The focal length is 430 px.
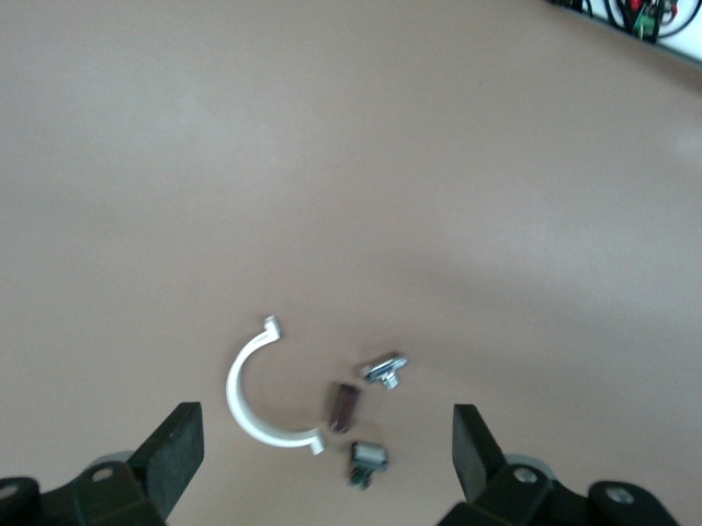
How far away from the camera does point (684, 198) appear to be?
1.873 feet

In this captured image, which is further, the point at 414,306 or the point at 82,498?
the point at 414,306

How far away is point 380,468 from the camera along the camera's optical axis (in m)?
0.580

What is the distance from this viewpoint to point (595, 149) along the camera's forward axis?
553mm

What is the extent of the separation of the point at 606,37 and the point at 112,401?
2.635 feet

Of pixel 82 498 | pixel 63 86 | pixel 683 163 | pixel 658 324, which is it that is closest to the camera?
pixel 82 498

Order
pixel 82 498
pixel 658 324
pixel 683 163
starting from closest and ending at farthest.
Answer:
pixel 82 498, pixel 683 163, pixel 658 324

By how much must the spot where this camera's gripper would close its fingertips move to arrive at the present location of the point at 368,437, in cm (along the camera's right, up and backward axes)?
(3.0, -18.0, -44.0)

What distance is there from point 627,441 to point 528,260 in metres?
0.324

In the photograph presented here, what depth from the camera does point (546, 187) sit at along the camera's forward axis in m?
0.558

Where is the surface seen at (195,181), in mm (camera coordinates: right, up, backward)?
(-200, 109, -533)

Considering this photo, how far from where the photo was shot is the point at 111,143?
0.520 m

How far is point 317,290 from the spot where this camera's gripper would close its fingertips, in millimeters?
404

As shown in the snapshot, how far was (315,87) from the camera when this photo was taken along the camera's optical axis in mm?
522

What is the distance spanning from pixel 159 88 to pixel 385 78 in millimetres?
276

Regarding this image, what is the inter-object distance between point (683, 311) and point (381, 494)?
50.7cm

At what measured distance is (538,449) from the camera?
622mm

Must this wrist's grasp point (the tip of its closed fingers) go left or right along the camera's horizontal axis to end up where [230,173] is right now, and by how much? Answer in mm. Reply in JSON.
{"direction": "left", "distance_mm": 145}

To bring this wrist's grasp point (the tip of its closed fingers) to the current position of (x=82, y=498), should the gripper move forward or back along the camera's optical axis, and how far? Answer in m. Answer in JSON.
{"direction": "back", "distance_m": 0.062}

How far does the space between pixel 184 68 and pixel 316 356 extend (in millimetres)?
400

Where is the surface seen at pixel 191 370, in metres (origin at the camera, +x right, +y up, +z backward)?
(-0.221, -0.140, -0.574)

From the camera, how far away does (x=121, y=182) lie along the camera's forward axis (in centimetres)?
52.8

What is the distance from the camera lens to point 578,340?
1.956 feet

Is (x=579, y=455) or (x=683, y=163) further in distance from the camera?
(x=579, y=455)

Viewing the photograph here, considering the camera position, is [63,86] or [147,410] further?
[147,410]

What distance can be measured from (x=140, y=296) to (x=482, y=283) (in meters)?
0.453

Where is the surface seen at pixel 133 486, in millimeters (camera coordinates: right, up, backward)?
(-57, -56, -108)
